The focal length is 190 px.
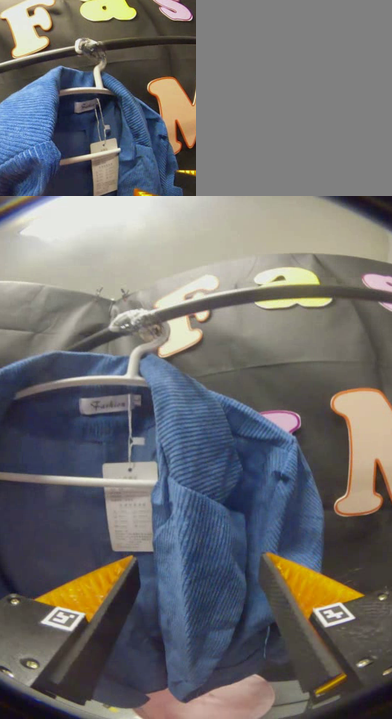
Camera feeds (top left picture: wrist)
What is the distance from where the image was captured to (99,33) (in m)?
0.717

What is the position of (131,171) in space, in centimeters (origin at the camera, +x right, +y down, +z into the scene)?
(5.9, 11.7, 26.2)

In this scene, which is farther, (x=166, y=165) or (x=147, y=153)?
(x=166, y=165)

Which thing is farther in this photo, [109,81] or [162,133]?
[162,133]

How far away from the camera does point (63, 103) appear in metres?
0.254

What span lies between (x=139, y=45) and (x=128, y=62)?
1.261 feet

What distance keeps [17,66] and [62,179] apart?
207 millimetres

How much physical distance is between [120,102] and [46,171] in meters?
0.190

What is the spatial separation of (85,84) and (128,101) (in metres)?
0.066

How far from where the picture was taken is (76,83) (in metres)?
0.264

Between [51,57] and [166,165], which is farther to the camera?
[166,165]

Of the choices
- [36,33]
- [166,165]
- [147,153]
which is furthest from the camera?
[36,33]

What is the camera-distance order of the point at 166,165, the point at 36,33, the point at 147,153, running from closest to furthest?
the point at 147,153 < the point at 166,165 < the point at 36,33

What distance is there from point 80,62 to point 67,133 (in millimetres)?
495

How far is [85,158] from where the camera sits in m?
0.249

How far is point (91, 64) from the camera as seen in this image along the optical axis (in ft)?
2.301

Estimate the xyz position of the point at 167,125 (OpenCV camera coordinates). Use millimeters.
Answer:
(262, 93, 644)

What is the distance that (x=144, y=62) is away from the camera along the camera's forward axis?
27.13 inches

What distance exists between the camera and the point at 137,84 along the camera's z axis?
0.680 m

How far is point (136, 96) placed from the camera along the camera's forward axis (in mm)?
674

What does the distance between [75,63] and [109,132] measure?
48.2 cm

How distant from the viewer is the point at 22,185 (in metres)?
0.099

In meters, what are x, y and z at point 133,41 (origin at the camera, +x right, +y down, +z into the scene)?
(0.070, -0.107, 0.306)
